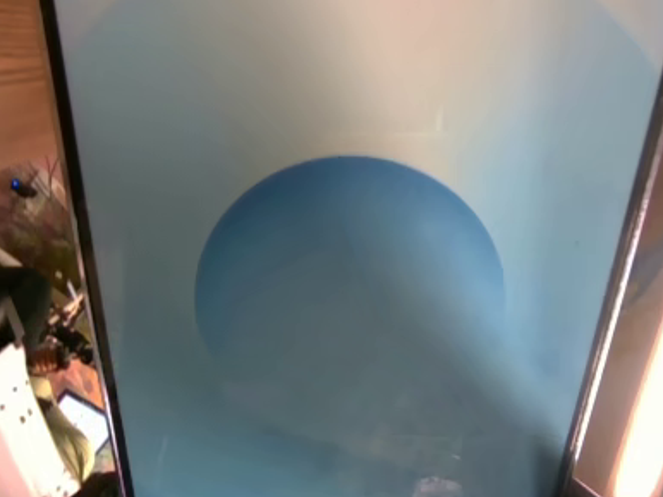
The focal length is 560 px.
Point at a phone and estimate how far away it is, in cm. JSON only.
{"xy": [359, 159], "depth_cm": 6.7}
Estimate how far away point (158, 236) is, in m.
0.07
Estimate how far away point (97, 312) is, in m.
0.08
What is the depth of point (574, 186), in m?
0.07
